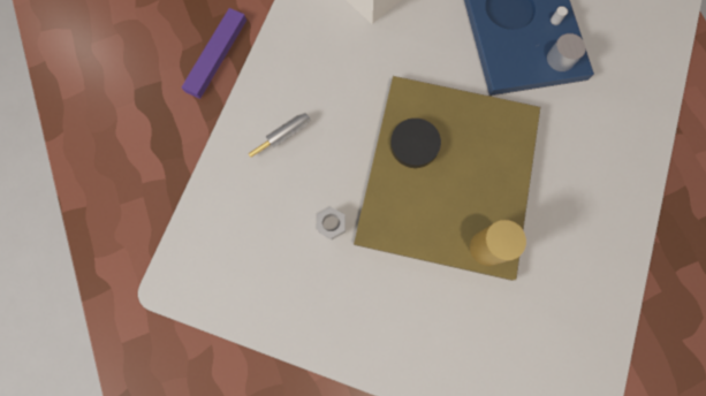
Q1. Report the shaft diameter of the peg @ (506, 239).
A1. 1.0 inches

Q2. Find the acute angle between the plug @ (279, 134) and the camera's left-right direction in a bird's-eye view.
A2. 37 degrees

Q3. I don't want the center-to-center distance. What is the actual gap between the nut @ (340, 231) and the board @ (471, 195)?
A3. 0.3 inches

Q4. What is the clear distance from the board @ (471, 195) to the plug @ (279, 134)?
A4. 2.1 inches

